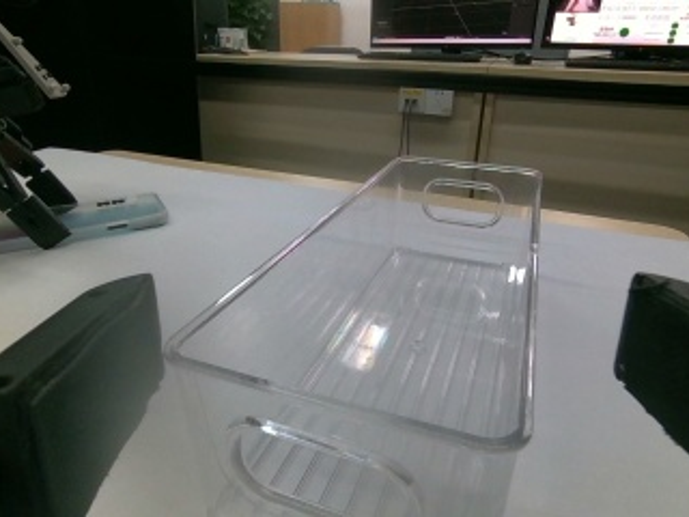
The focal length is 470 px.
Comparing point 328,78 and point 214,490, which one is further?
point 328,78

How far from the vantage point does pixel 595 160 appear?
140.3 centimetres

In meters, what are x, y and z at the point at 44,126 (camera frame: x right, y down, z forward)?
(-0.912, -0.402, 1.413)

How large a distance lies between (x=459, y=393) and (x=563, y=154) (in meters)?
1.40

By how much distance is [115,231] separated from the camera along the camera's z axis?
0.40 metres

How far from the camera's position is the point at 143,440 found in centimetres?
19.9

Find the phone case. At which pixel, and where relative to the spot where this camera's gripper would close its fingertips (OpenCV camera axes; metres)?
(89, 225), offset (-0.226, -0.035, 0.284)

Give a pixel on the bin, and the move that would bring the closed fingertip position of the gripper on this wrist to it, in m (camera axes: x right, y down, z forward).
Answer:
(397, 324), offset (0.022, 0.032, 0.164)

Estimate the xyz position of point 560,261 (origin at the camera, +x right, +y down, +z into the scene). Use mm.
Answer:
(162, 2, 350)

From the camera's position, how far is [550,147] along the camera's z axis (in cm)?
142.9

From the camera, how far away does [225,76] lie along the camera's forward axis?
4.220 ft

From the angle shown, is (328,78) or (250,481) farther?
(328,78)

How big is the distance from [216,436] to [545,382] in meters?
0.17

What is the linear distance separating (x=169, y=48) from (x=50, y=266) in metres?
1.20

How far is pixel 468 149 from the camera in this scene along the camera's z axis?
4.943ft

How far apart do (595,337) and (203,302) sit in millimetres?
235

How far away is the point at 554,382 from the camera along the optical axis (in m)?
0.23

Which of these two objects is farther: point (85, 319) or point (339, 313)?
point (339, 313)

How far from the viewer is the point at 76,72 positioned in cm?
135.9
